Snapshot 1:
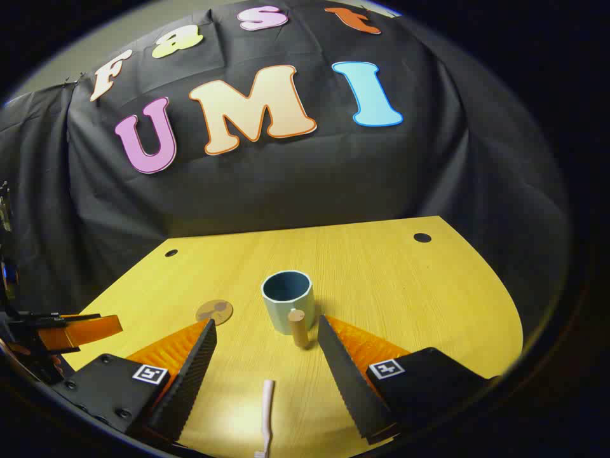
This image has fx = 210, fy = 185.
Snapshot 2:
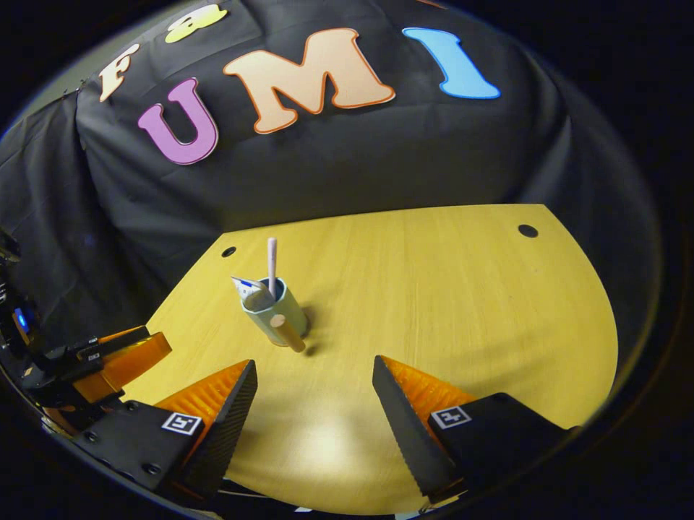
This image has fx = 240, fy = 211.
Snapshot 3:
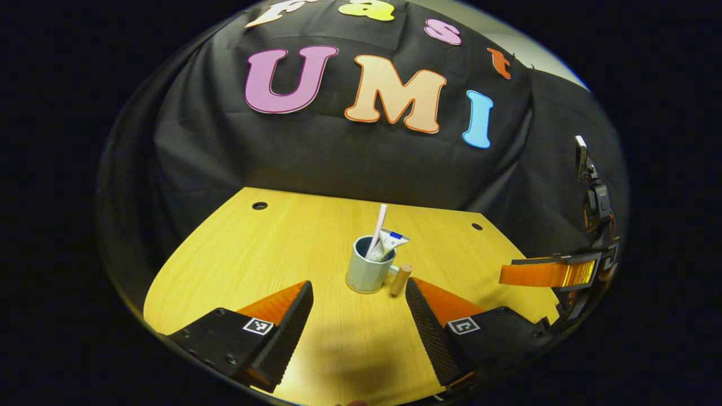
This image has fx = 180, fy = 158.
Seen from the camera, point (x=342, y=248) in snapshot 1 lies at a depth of 20.8 inches.
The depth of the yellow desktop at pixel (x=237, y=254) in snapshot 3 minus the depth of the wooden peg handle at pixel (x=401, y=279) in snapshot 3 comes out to 1.8 inches.
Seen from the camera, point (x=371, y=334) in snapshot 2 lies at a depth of 13.4 inches.
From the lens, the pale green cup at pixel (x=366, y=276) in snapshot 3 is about 11.2 inches away.
